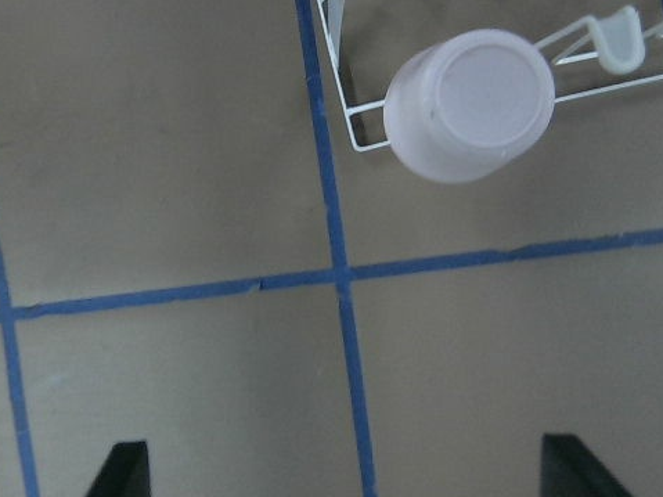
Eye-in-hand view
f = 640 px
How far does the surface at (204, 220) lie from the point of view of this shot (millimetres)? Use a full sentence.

The camera sees the surface at (204, 220) at a depth of 436 mm.

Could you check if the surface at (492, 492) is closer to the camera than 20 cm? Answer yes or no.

no

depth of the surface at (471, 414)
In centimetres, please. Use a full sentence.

The distance from the camera to the surface at (471, 414) is 44.6 cm.

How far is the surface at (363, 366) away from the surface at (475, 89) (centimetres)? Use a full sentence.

Between the surface at (363, 366) and the surface at (475, 89), the distance is 22.8 cm.

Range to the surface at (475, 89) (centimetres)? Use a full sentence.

The depth of the surface at (475, 89) is 27.3 cm.

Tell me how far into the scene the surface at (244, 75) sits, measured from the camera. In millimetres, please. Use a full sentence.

The surface at (244, 75) has a depth from the camera of 427 mm.

